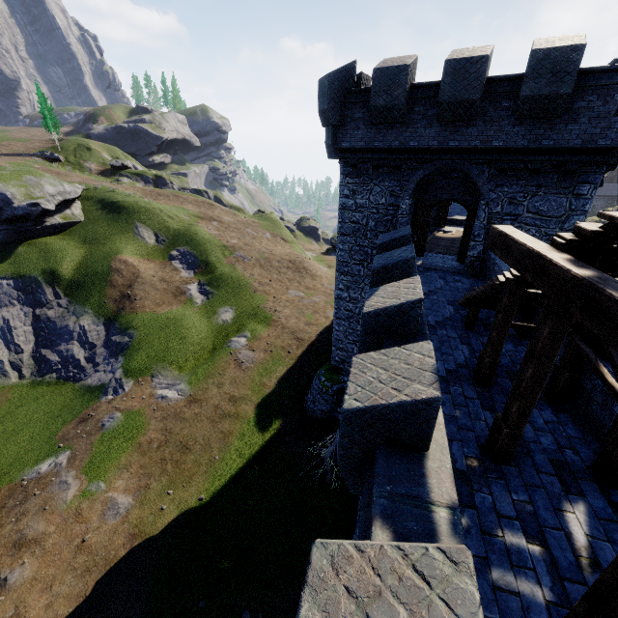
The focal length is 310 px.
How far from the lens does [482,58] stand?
10.1 metres

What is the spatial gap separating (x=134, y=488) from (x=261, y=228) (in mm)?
37858

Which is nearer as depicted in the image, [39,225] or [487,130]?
[487,130]

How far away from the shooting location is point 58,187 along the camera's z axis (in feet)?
123

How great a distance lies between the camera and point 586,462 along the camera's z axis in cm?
529

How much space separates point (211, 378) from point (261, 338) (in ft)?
18.1

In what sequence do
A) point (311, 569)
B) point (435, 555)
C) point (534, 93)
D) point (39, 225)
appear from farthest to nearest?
point (39, 225) > point (534, 93) > point (311, 569) > point (435, 555)

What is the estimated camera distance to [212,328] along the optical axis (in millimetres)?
29906

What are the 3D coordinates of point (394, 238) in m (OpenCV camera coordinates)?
(3.27, -2.68, 11.83)

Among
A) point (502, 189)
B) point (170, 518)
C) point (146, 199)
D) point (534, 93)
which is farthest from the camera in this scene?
point (146, 199)

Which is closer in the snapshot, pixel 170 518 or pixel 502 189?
pixel 502 189

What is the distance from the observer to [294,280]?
37.1m

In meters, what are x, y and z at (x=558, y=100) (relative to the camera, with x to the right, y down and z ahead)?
(7.83, -6.53, 9.70)

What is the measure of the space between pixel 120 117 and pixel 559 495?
332ft

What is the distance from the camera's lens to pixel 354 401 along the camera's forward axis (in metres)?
4.34

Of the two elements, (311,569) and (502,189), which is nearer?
(311,569)

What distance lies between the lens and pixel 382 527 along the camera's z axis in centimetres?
339

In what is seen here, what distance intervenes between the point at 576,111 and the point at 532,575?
12747 millimetres

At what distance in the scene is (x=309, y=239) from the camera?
70625mm

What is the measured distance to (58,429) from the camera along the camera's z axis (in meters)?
22.7

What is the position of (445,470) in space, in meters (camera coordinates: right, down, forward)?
(1.77, 2.09, 4.00)

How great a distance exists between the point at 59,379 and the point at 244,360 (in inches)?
699

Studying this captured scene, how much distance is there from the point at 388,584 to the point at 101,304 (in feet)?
123
